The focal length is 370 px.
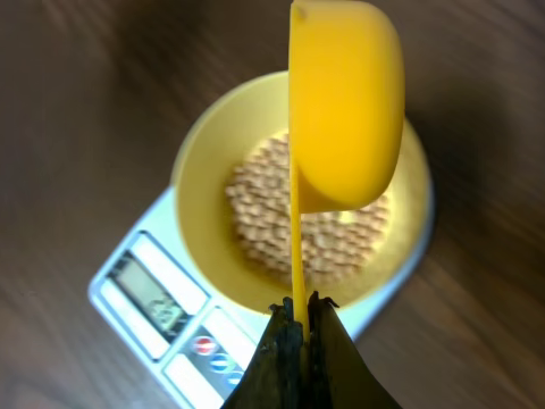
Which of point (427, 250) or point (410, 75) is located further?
point (410, 75)

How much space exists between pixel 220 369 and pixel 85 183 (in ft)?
0.592

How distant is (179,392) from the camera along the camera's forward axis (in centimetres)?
22.7

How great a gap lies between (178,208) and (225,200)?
1.32 inches

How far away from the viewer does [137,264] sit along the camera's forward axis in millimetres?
249

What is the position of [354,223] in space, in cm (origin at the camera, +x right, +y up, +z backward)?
(4.4, -1.0, -19.6)

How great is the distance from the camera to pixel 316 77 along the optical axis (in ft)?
0.316

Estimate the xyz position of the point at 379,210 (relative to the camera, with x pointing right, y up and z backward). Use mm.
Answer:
(56, -3, -189)

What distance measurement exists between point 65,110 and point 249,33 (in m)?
0.169

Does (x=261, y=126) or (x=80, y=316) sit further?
(x=80, y=316)

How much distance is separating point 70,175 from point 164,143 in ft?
0.268

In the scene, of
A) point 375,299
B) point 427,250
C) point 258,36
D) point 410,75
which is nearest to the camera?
point 375,299

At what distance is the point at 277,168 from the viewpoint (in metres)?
0.210

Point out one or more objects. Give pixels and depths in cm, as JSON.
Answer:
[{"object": "bowl", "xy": [196, 181], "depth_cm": 19.2}, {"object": "scoop", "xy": [343, 102], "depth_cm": 9.6}]

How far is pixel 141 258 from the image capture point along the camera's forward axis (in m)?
0.249

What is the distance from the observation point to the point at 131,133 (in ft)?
0.984

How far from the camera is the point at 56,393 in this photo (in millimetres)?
261

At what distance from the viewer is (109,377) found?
25.5cm
